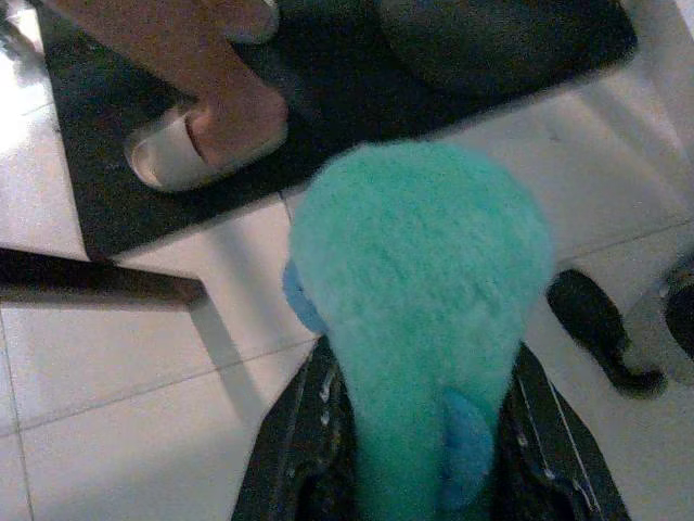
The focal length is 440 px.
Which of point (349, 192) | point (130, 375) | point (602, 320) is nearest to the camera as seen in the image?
point (349, 192)

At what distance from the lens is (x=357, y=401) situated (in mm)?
69

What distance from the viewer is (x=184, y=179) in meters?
0.702

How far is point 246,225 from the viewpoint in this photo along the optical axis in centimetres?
70.4

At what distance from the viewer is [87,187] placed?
0.783 meters

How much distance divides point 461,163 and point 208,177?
685mm

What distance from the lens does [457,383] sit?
6.9 cm

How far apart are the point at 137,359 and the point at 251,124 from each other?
1.363 ft

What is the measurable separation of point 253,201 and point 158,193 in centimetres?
17.3

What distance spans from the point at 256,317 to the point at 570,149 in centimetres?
52.7

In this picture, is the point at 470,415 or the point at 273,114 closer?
the point at 470,415

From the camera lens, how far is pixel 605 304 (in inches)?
23.07

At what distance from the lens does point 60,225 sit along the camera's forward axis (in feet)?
2.580

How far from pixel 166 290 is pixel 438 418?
0.585 m

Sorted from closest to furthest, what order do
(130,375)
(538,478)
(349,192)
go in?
(538,478)
(349,192)
(130,375)

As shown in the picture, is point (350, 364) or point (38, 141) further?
point (38, 141)

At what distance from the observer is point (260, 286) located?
0.686m

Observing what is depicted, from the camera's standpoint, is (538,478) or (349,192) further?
(349,192)

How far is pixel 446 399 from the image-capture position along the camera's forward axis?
69 mm

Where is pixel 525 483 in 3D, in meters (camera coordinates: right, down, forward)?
(0.026, 0.033, 0.065)

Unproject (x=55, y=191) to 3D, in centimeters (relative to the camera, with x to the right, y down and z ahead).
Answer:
(-53.0, -12.5, 80.0)

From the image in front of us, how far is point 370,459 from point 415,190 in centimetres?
4.4

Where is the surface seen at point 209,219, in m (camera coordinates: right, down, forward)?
(-0.226, -0.066, 0.720)
